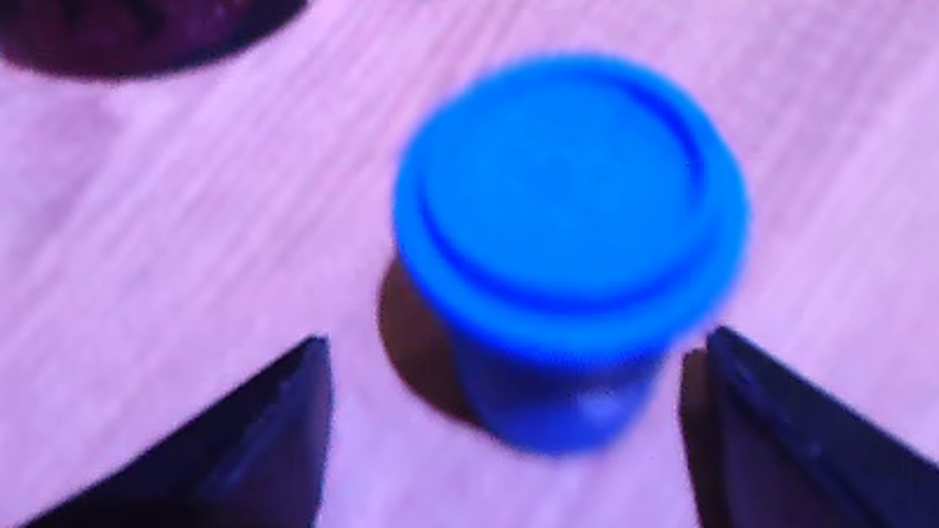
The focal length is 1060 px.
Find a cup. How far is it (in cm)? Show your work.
Location: (571, 193)
Opposite edges: (436, 311), (737, 169)
Apparent size = sqrt((737 - 436)^2 + (311 - 169)^2) = 333 px
Actual size: about 3.5 cm
Distance = focal length * actual size / apparent size = 1060 * 3.5 / 333 = 11.1 cm
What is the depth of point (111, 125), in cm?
16.7
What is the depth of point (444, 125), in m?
0.113
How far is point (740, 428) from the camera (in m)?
0.111
